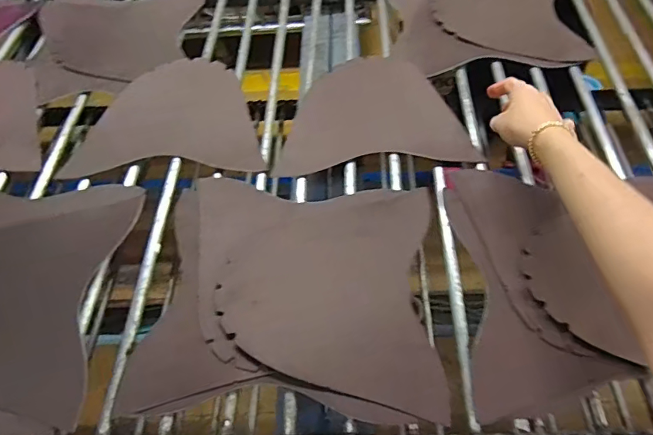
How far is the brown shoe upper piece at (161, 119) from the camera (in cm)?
66.0
